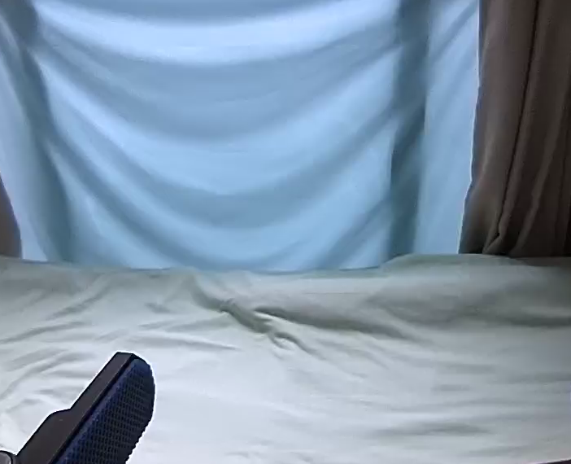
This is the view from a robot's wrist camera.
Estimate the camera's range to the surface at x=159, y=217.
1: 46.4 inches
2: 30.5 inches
1

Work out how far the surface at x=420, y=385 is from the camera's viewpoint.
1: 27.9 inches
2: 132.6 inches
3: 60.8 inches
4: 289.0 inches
1

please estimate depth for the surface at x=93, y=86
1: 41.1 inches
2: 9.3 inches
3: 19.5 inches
1

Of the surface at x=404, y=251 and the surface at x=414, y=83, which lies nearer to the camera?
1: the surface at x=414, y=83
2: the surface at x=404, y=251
1

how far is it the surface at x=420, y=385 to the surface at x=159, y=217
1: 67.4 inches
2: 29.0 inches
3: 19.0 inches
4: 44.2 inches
2

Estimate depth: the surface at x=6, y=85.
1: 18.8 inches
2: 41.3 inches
2

